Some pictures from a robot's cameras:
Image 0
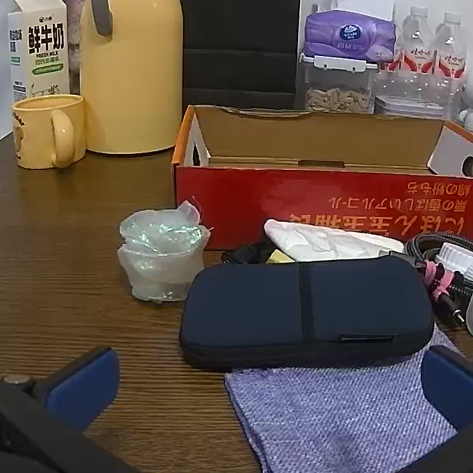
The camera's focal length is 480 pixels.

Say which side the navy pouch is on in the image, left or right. Right
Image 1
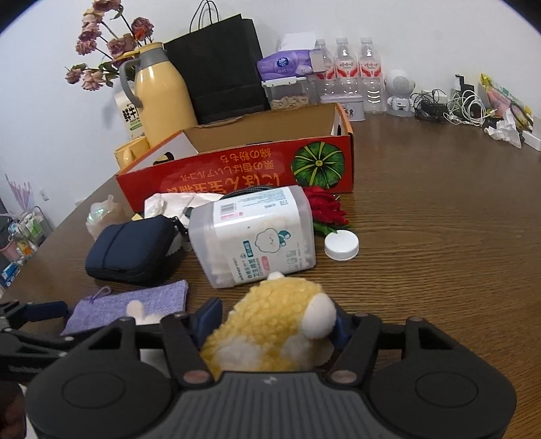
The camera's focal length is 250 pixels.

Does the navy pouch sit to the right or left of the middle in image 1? Left
